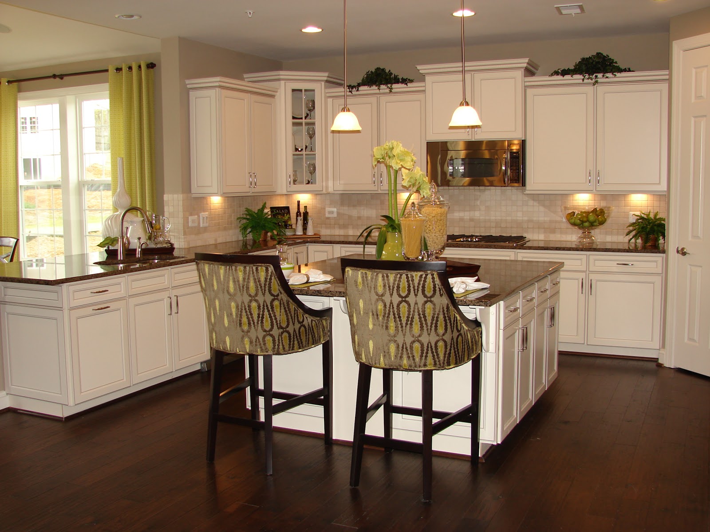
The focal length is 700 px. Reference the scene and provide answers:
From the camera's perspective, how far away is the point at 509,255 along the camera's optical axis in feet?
19.3

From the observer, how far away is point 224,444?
3748mm

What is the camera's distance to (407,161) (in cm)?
356

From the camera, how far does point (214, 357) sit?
349 cm

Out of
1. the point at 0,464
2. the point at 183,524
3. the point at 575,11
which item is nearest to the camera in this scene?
the point at 183,524

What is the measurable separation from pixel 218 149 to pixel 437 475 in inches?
139

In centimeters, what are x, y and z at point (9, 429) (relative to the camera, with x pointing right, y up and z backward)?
(-200, -95, -404)

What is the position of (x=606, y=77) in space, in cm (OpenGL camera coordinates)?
(206, 154, -569)

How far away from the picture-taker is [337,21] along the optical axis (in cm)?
543

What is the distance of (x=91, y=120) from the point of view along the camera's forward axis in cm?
743

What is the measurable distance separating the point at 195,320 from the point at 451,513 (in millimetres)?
2747

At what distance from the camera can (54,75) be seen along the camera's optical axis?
7375 mm

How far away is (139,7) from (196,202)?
1.72 metres

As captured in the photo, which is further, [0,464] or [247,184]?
[247,184]

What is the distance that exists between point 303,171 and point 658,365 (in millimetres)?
3542

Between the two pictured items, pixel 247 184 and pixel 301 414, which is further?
pixel 247 184

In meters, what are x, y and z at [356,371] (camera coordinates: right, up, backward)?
(0.01, -0.55, -3.63)

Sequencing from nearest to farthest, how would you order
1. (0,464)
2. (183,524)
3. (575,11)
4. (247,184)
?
(183,524), (0,464), (575,11), (247,184)

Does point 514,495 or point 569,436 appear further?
point 569,436

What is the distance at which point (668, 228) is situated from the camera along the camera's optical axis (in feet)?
17.3

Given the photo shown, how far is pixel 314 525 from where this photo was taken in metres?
2.85

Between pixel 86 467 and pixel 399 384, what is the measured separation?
1621mm

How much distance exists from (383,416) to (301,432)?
0.55m
